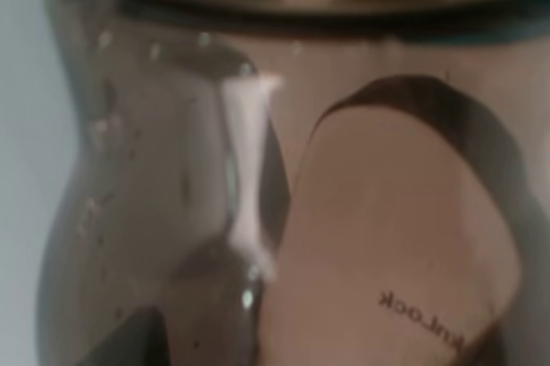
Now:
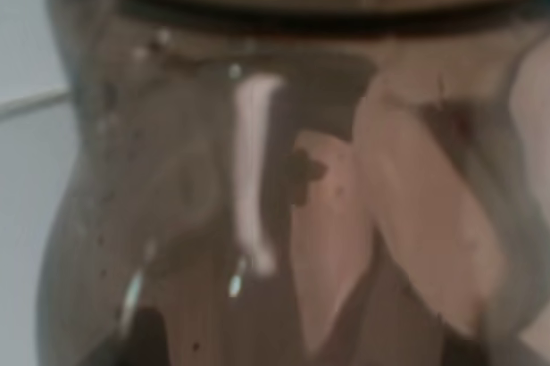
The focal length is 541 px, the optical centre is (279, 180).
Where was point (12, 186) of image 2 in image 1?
out of view
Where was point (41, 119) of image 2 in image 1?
out of view
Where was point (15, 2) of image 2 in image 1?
out of view
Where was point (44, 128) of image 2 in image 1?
out of view
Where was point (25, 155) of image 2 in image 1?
out of view
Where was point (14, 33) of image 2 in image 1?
out of view
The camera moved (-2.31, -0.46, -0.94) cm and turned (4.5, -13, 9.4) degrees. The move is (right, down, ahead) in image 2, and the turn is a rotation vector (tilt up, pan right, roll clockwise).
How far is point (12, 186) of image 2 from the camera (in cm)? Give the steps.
In image 1: out of view, so can't triangulate
Estimated depth ~ 31.9 cm
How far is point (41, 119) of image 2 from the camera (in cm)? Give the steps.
In image 1: out of view, so can't triangulate
Estimated depth ~ 33.1 cm
